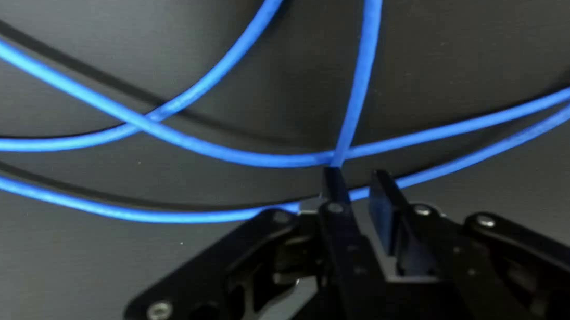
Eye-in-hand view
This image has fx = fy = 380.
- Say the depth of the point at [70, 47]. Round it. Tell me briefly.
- Approximately 15 cm.
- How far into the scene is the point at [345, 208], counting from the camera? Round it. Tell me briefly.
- 13 cm.
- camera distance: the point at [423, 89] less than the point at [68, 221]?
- Yes
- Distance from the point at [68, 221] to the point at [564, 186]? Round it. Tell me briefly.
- Best guess: 29 cm.
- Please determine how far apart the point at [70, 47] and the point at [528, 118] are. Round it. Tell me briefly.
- ~22 cm
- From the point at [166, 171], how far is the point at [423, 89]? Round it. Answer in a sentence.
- I'd say 13 cm.
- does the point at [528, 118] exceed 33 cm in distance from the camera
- No
